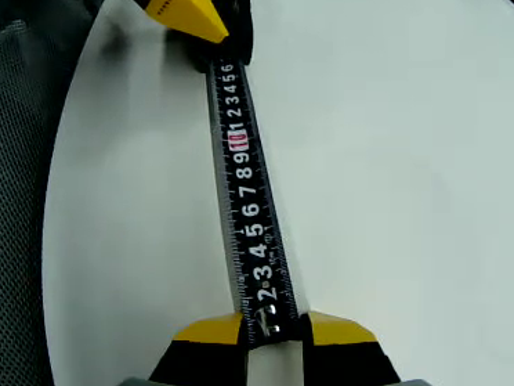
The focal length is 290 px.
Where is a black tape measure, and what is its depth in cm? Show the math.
Location: (253, 244)
Opposite edges: (220, 206), (270, 195)
Size in the image = sqrt((270 - 220)^2 + (206 - 195)^2) = 51 px
Actual size: about 2.4 cm
Distance from the camera = focal length * actual size / size in the image = 290 * 2.4 / 51 = 13.6 cm
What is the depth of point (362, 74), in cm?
19.0
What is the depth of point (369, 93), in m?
0.182
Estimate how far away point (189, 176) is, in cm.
15.9
